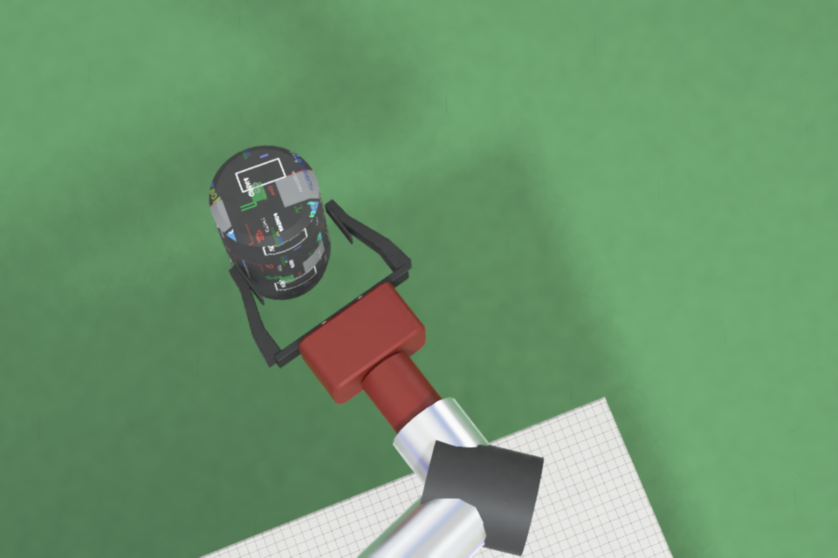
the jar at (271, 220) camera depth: 1.19 metres.
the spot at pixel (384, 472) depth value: 2.03 metres.
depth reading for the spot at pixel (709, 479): 2.02 metres.
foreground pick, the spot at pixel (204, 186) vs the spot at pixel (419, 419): The spot at pixel (419, 419).
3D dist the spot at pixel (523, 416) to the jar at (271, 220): 0.92 metres.
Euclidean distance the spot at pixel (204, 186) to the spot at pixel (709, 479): 0.77 metres.
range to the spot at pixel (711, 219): 2.10 metres.
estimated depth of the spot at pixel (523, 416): 2.04 metres.
